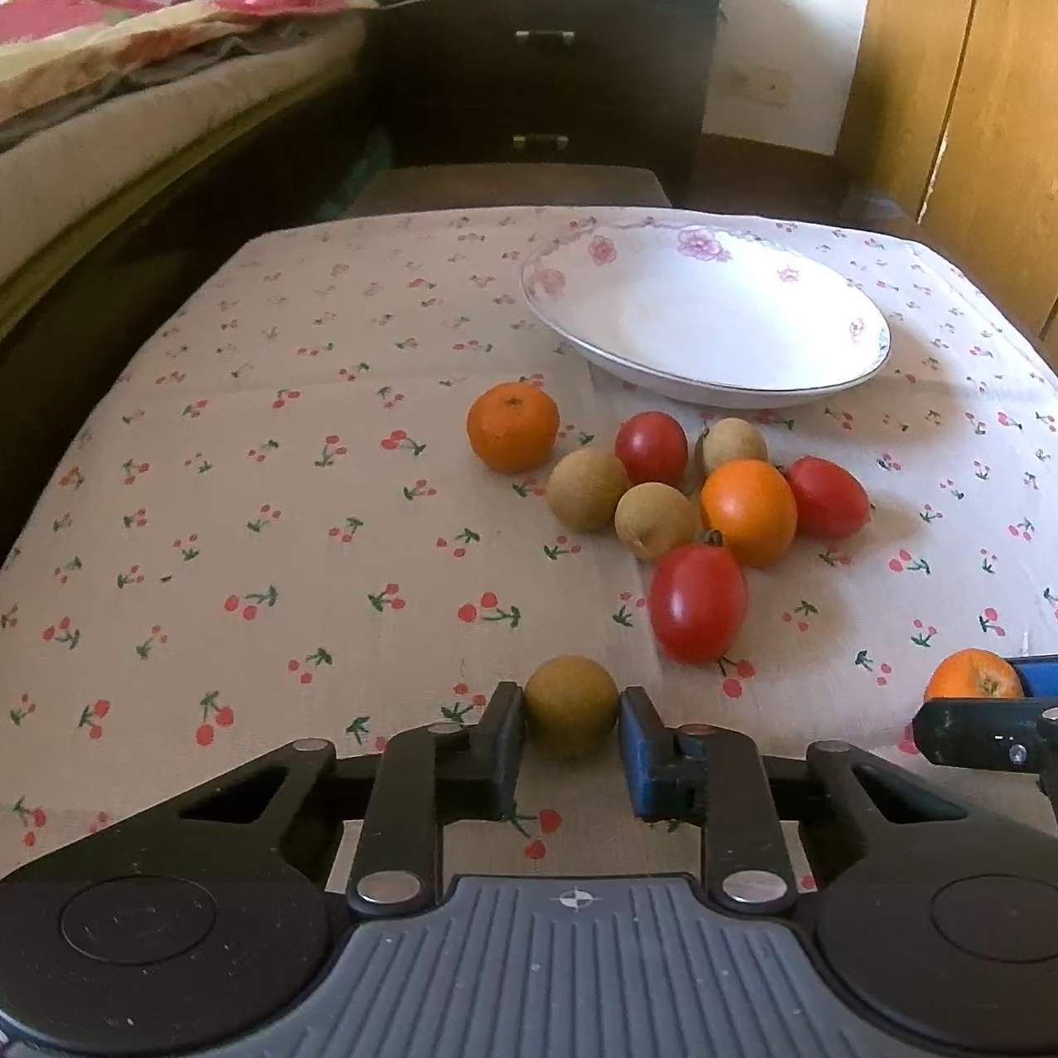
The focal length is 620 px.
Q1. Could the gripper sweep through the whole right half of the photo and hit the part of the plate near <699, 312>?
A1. yes

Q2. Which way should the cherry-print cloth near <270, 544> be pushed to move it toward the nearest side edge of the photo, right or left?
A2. left

